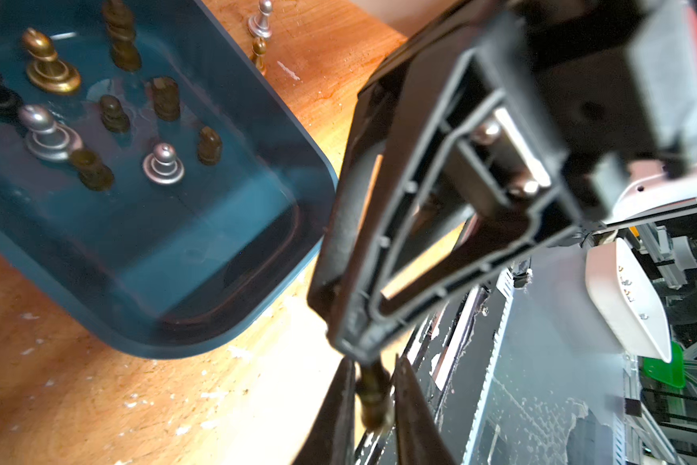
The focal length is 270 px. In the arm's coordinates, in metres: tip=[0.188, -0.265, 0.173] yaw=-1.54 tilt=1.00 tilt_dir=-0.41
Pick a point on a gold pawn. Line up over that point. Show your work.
Gold pawn: at (54, 76)
Where the gripper would land: (265, 351)
Gap right in the picture ≈ -0.164 m
Gap up in the picture ≈ 0.161 m
Picture right, in the arm's axes = (cos(yaw), sin(yaw)) = (cos(-1.54), sin(-1.54)) = (0.031, -1.000)
Picture up, in the arm's axes = (-sin(yaw), cos(yaw)) = (1.000, 0.031)
Move = gap right · picture right + gap up · picture up = -0.164 · (0.031, -1.000) + 0.161 · (1.000, 0.031) = (0.156, 0.169) m
Goal = tip + move = (0.188, -0.265) + (0.156, 0.169) = (0.344, -0.096) m
Distance to move = √(0.156² + 0.169²) = 0.230 m
Lined up to begin with (within 0.02 m)? 0.230 ≥ 0.02, so no
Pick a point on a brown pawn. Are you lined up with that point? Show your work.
Brown pawn: at (211, 146)
Where the gripper would land: (265, 351)
Gap right in the picture ≈ -0.068 m
Gap up in the picture ≈ 0.137 m
Picture right, in the arm's axes = (cos(yaw), sin(yaw)) = (cos(-1.54), sin(-1.54)) = (0.031, -1.000)
Picture up, in the arm's axes = (-sin(yaw), cos(yaw)) = (1.000, 0.031)
Move = gap right · picture right + gap up · picture up = -0.068 · (0.031, -1.000) + 0.137 · (1.000, 0.031) = (0.135, 0.072) m
Goal = tip + move = (0.188, -0.265) + (0.135, 0.072) = (0.323, -0.193) m
Distance to move = √(0.135² + 0.072²) = 0.153 m
Lined up (within 0.02 m)? 0.153 ≥ 0.02, so no
